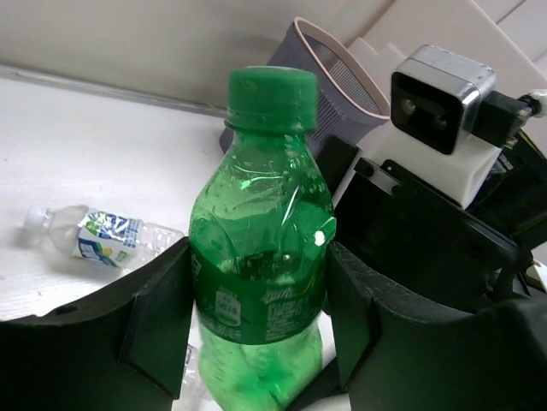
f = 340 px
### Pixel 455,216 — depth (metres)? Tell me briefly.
Estimated at 0.162 m.

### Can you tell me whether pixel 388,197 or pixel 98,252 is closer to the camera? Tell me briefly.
Pretty sure it's pixel 388,197.

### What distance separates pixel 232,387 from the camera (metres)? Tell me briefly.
Approximately 0.142 m.

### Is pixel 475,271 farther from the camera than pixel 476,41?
No

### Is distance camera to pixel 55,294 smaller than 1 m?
Yes

